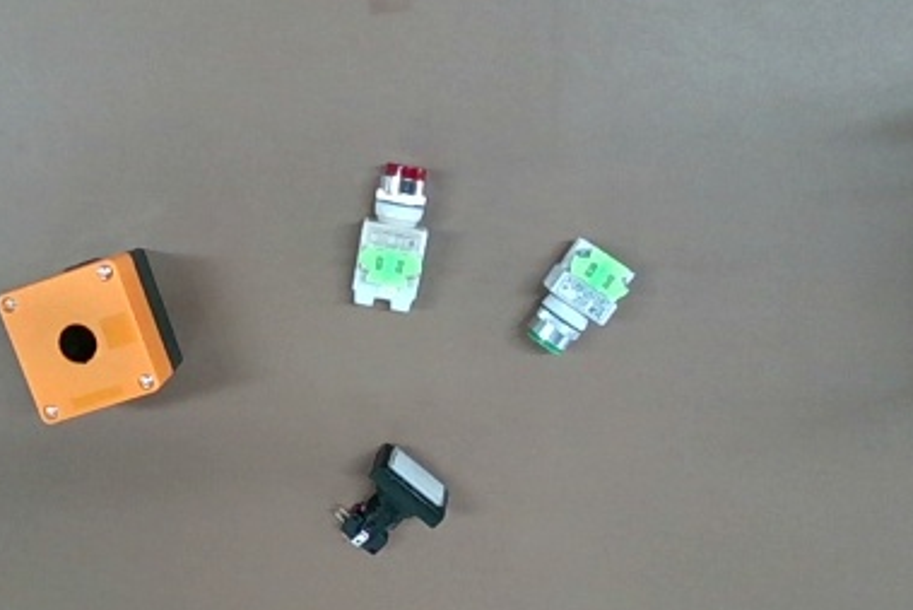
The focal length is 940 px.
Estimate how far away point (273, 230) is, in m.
0.559
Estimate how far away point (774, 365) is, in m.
0.558
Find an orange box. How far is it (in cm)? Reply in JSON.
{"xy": [90, 331], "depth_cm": 52.2}
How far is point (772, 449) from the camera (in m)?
0.568
